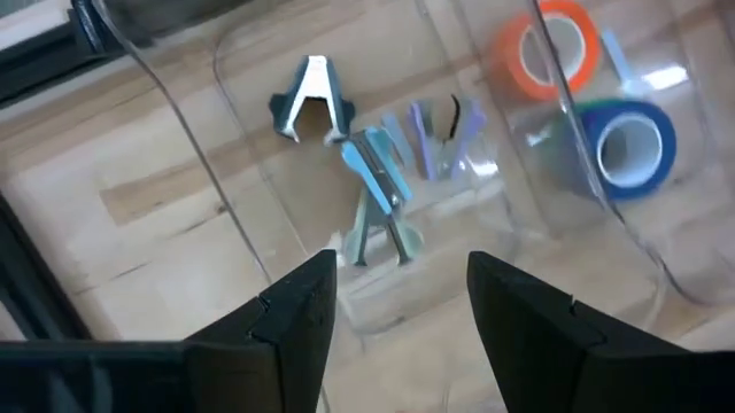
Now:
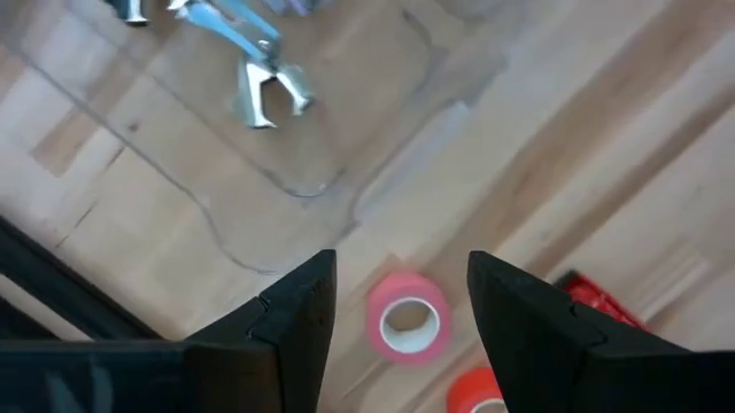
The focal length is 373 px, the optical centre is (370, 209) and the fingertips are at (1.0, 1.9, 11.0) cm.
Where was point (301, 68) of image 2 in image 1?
[416, 230]
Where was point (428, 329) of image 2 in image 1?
out of view
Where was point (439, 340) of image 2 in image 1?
out of view
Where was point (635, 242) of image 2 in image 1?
out of view
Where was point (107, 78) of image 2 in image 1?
[222, 155]
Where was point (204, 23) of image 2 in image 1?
[352, 164]
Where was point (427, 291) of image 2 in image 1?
out of view
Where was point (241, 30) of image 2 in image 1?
[379, 180]
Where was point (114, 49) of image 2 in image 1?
[241, 133]
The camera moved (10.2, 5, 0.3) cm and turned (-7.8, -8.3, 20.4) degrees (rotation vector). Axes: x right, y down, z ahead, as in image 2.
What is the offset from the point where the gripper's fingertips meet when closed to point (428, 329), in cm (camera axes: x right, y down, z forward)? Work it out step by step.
Match in image 1: out of view, so can't triangulate
Estimated depth: about 27.1 cm
Right of the camera = (x - centre x) * depth / focal length = (428 - 370) * 27.1 / 373 = 4.2 cm
Down from the camera = (y - centre y) * depth / focal length = (329 - 209) * 27.1 / 373 = 8.7 cm
From the fingertips = (right, down, depth) - fingertips = (4.2, 8.7, 27.1) - (1.0, 1.9, 11.0) = (3.2, 6.8, 16.1) cm
Would the fingertips close on that exact spot? no
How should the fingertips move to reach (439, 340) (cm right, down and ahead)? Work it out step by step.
Match in image 1: out of view, so can't triangulate
Estimated depth: about 26.6 cm
Right of the camera = (x - centre x) * depth / focal length = (439 - 370) * 26.6 / 373 = 4.9 cm
Down from the camera = (y - centre y) * depth / focal length = (340 - 209) * 26.6 / 373 = 9.3 cm
From the fingertips = (right, down, depth) - fingertips = (4.9, 9.3, 26.6) - (1.0, 1.9, 11.0) = (3.9, 7.4, 15.6) cm
Would the fingertips close on that exact spot? no
